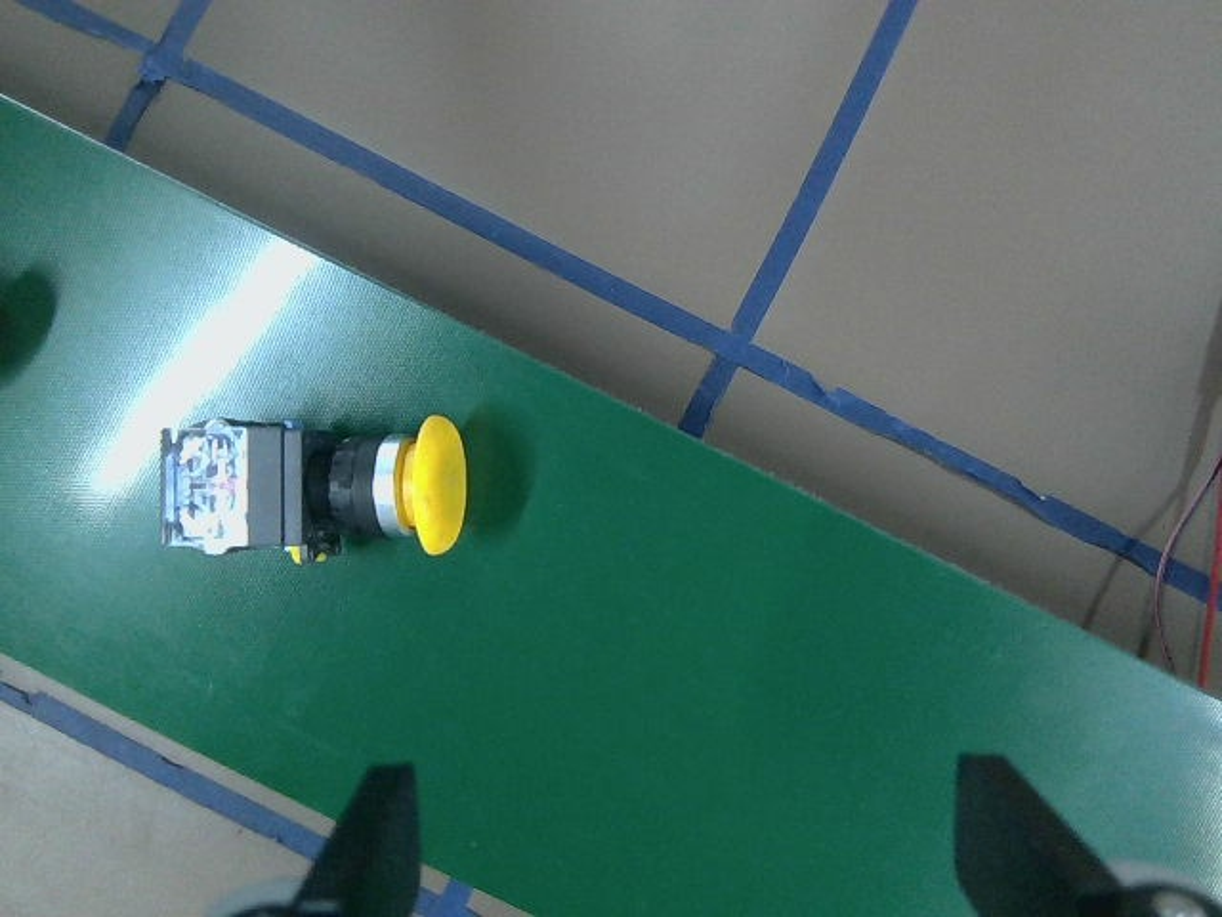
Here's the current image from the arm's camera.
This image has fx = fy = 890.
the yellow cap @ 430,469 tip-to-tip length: 38 millimetres.
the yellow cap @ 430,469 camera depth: 243 millimetres.
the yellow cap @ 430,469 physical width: 19 millimetres.
